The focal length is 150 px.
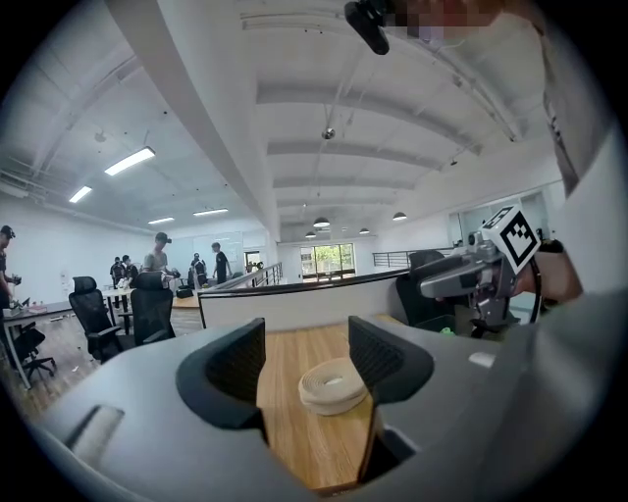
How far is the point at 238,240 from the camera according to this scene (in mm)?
4797

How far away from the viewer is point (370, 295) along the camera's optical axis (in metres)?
0.965

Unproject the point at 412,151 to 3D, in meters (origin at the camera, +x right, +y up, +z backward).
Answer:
(2.975, 2.876, -3.366)

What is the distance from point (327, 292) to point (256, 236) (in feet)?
15.020

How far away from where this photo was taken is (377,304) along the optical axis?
967mm

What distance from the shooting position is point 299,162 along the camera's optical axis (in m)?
3.736

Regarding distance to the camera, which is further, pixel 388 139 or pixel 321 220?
pixel 321 220

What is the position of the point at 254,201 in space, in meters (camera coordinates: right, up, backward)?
(-0.910, 0.775, -2.247)

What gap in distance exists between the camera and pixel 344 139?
303.3 centimetres

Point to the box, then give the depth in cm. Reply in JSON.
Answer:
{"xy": [333, 385], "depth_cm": 35.0}

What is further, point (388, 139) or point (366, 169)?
point (366, 169)

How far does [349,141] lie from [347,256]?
155.16 inches

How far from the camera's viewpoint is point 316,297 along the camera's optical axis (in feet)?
2.992

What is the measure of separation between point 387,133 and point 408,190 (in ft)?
11.469

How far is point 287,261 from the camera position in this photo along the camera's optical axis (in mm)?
5514

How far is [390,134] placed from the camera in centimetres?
280.2

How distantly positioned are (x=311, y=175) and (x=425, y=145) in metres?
3.548

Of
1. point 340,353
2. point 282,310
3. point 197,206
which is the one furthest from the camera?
point 197,206
